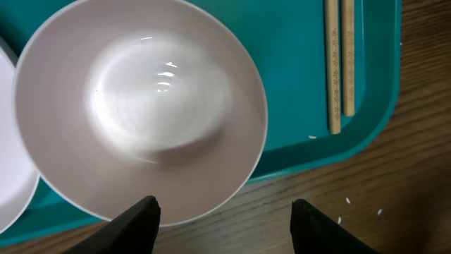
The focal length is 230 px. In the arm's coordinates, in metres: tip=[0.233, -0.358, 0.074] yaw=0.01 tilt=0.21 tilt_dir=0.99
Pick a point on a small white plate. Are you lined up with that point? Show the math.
Small white plate: pixel (19, 177)
Where the gripper would land: (214, 155)
Gap right in the image ≈ -0.135 m
Gap up in the image ≈ -0.020 m
Image right, in the arm's axes = (cos(yaw), sin(yaw)) = (cos(0.01), sin(0.01)) = (1.000, 0.010)
Image up, in the arm's axes = (-sin(yaw), cos(yaw)) = (-0.010, 1.000)
Move = gap right · image right + gap up · image up = -0.135 · (1.000, 0.010) + (-0.020) · (-0.010, 1.000) = (-0.135, -0.021) m
Target = tip + move = (0.233, -0.358) + (-0.135, -0.021) = (0.098, -0.379) m
Distance to move = √((-0.135)² + (-0.021)²) = 0.137 m
Lined up (within 0.02 m)? 0.137 ≥ 0.02, so no
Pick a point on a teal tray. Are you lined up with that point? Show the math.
Teal tray: pixel (277, 27)
Where the gripper would land: (214, 155)
Gap right in the image ≈ 0.044 m
Gap up in the image ≈ 0.082 m
Image right, in the arm's axes = (cos(yaw), sin(yaw)) = (cos(0.01), sin(0.01)) = (1.000, 0.010)
Image up, in the arm's axes = (-sin(yaw), cos(yaw)) = (-0.010, 1.000)
Move = gap right · image right + gap up · image up = 0.044 · (1.000, 0.010) + 0.082 · (-0.010, 1.000) = (0.043, 0.082) m
Target = tip + move = (0.233, -0.358) + (0.043, 0.082) = (0.276, -0.276) m
Distance to move = √(0.043² + 0.082²) = 0.093 m
Lined up (within 0.02 m)? 0.093 ≥ 0.02, so no
